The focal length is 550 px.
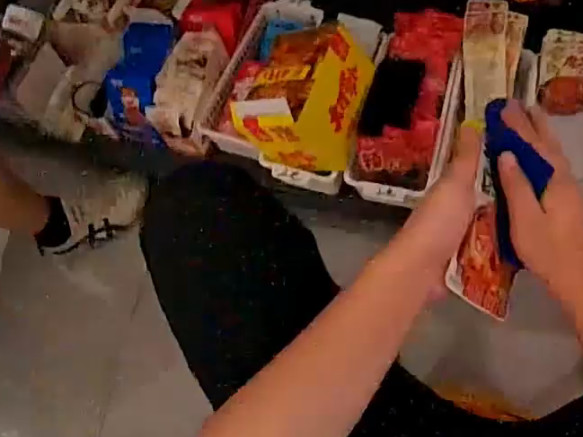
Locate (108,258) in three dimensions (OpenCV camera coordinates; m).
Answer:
(-0.373, 0.097, 1.079)

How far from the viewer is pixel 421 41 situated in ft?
2.626

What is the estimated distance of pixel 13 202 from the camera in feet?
3.412

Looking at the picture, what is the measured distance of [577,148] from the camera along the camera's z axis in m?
0.815

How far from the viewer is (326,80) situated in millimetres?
736

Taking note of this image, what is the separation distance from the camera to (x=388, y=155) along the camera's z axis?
0.747 metres

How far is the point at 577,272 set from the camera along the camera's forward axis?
0.376 m

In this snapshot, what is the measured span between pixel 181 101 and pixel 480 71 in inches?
19.27

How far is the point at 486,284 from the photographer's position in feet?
1.353

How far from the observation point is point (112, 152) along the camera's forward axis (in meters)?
0.971

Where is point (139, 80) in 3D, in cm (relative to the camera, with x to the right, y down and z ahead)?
(-27.2, -22.2, 92.0)

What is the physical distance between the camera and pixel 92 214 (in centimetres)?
102.0

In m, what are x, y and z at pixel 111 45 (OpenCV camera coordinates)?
(-0.350, -0.294, 0.962)

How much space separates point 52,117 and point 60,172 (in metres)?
0.103
